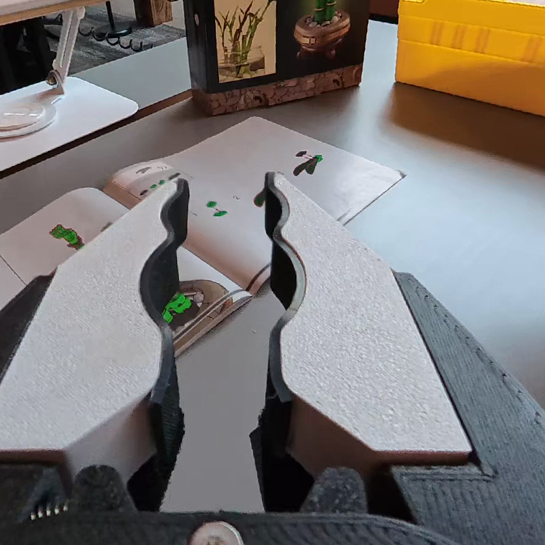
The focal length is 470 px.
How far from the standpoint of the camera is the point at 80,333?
80 mm

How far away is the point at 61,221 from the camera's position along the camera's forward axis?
0.337 meters

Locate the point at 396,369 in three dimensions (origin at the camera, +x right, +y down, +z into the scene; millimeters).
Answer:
(19, 15, 79)

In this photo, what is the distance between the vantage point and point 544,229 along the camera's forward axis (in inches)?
14.11

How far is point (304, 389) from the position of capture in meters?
0.075

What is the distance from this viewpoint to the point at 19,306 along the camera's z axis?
85 millimetres

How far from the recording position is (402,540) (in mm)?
56

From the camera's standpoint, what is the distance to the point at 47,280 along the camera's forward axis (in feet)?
0.297

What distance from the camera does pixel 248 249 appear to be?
1.065 feet

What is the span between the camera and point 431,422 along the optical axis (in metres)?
0.072
